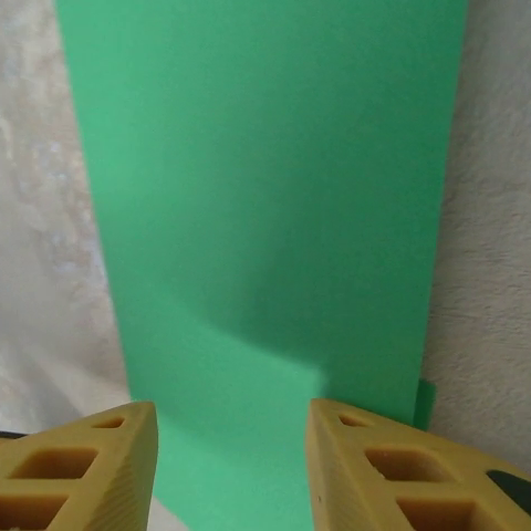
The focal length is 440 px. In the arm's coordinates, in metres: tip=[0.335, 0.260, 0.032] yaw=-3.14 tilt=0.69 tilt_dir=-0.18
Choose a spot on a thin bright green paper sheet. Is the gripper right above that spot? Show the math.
Thin bright green paper sheet: pixel (266, 138)
Where the gripper would land: (275, 384)
Gap right in the image: about -0.005 m
Gap up in the image: about 0.057 m
Image right, in the arm's axes = (cos(yaw), sin(yaw)) = (cos(-3.14), sin(-3.14)) = (-1.000, -0.002)
Image up, in the arm's axes = (-sin(yaw), cos(yaw)) = (0.002, -1.000)
Move = gap right * image right + gap up * image up = -0.005 * (-1.000, -0.002) + 0.057 * (0.002, -1.000) = (0.005, -0.057) m
Goal = tip + move = (0.335, 0.260) + (0.005, -0.057) = (0.340, 0.203) m
Distance to move = sqrt(0.005^2 + (-0.057)^2) = 0.057 m
Lined up (within 0.02 m)? 0.057 >= 0.02, so no
